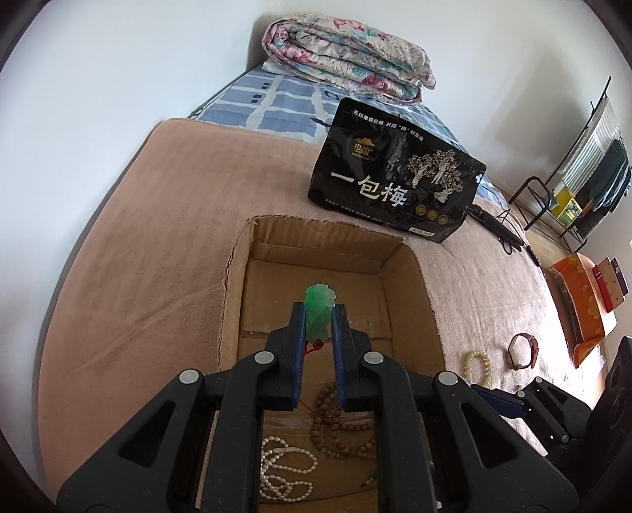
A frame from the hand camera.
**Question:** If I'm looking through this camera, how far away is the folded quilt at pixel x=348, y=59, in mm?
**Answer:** I'd say 754 millimeters.

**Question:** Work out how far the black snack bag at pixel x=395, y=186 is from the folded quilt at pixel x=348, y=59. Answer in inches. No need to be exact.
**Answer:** Straight line: 32 inches.

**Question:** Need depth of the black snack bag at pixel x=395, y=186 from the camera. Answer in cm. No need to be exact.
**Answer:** 31 centimeters from the camera.

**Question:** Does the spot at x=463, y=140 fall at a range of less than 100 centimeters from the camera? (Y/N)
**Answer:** N.

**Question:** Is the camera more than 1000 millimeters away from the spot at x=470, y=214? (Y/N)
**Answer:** N.

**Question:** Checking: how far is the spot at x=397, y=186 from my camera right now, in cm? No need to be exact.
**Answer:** I'd say 31 centimeters.

